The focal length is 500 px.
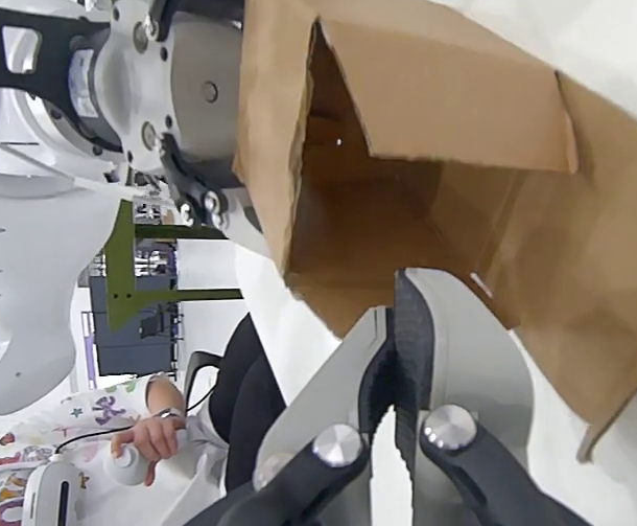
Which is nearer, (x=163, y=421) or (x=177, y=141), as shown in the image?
(x=177, y=141)

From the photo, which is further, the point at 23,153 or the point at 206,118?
the point at 23,153

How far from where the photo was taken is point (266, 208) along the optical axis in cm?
17.5

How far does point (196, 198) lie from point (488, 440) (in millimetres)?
176

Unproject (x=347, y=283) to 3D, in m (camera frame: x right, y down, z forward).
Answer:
(0.009, 0.006, 0.167)

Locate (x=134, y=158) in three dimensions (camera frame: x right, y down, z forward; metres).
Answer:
(-0.083, -0.047, 0.246)

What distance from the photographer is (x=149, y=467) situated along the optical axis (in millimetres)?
855

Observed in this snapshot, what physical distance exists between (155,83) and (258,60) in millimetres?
65

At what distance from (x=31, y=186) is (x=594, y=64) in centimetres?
34.4

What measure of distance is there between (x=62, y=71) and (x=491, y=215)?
209 millimetres

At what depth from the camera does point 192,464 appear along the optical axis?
2.951ft

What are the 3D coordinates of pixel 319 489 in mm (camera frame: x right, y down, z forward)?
(0, 35, 76)

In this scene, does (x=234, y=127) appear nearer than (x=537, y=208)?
No

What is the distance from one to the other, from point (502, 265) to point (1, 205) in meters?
0.333

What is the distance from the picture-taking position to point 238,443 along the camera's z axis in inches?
29.70

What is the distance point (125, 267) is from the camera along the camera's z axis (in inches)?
39.95

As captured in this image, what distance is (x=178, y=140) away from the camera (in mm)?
221

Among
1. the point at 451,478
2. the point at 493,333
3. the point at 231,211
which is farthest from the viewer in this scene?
the point at 231,211

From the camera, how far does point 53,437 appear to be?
96.0 centimetres

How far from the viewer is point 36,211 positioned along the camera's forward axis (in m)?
0.372

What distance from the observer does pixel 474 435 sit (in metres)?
0.079

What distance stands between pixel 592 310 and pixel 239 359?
735 millimetres

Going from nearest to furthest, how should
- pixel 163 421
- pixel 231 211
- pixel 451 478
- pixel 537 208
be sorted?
pixel 451 478
pixel 537 208
pixel 231 211
pixel 163 421
